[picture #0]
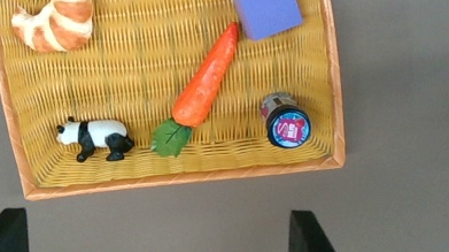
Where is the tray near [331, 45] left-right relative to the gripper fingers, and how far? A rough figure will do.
right by 176 mm
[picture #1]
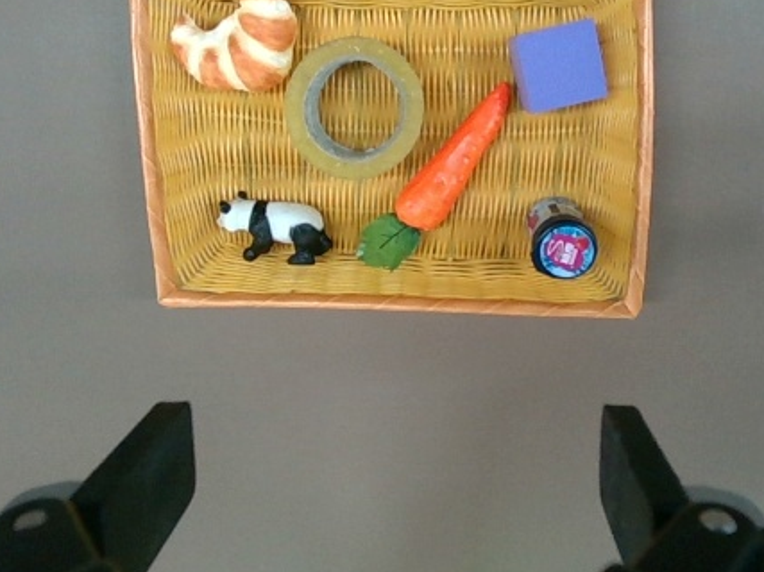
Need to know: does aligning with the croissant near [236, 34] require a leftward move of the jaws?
yes
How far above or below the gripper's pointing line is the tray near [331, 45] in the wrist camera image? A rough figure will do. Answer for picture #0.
up by 58 mm
